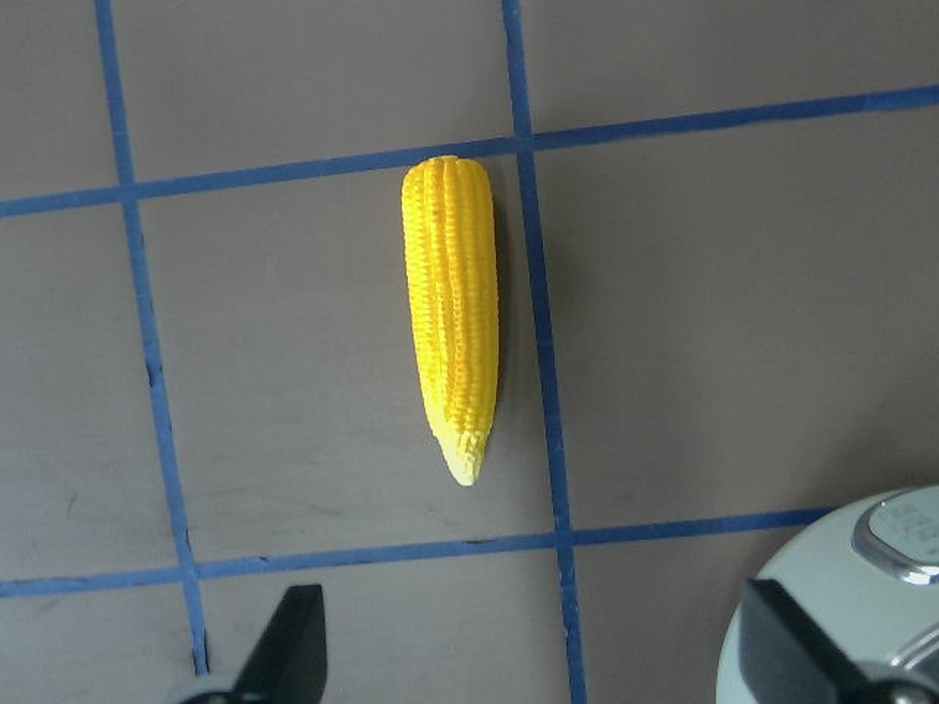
So how long's the corn at (x=445, y=194), in centimetres? Best guess, 18.4 centimetres.
To pick up the corn at (x=445, y=194), how wide is it across, in centimetres? I'd estimate 4.6 centimetres.
Find the depth of the corn at (x=445, y=194). Give it in centimetres. 36.1 centimetres.
